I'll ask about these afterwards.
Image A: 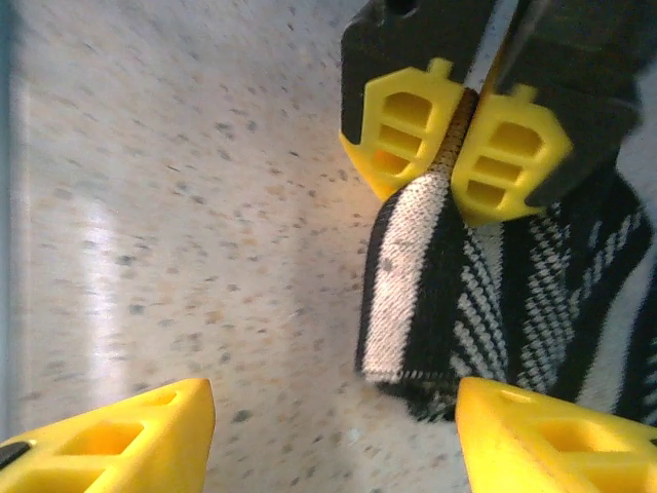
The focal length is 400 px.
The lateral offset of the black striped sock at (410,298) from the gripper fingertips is 1.9 cm to the right.
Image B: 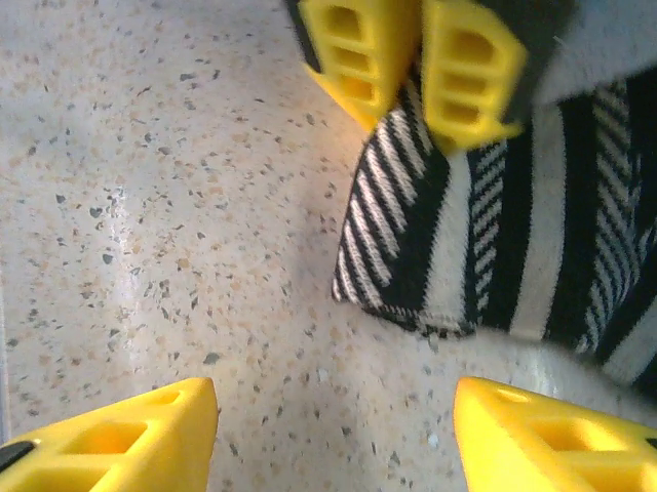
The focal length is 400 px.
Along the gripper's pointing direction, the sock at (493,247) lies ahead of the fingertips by 4.5 cm.
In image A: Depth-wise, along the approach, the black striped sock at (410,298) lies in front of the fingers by 1.6 cm.
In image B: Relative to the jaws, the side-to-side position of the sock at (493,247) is 4.9 cm to the right.
